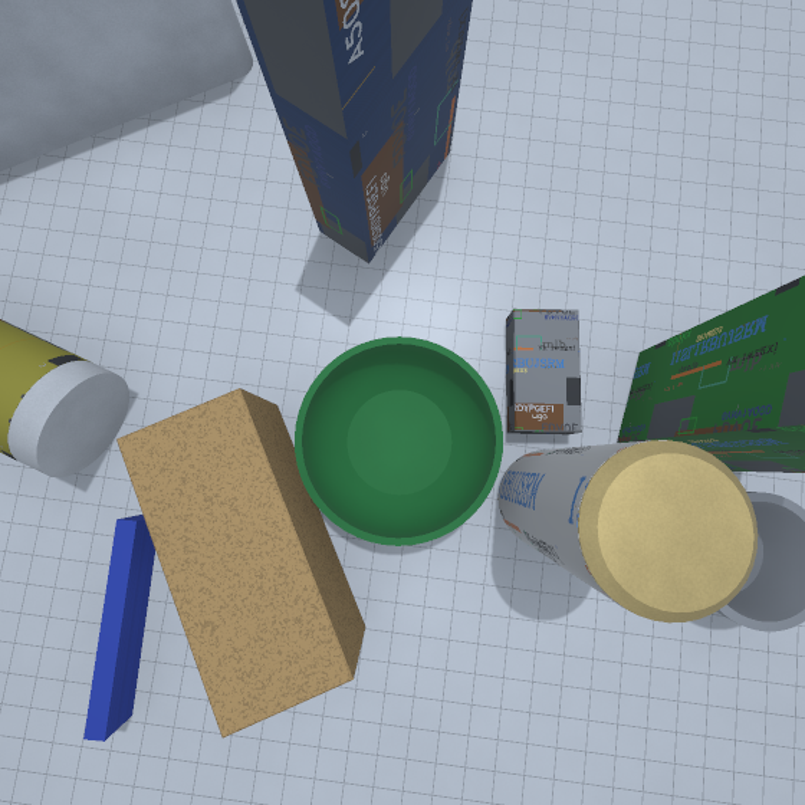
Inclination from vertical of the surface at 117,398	0 degrees
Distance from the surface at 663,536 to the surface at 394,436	6 inches
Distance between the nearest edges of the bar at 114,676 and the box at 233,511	1 inch
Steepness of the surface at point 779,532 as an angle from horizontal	87 degrees
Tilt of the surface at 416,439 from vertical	90 degrees
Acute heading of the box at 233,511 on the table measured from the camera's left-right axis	67 degrees
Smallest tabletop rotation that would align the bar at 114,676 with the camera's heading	6 degrees
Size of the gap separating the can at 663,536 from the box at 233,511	4 inches
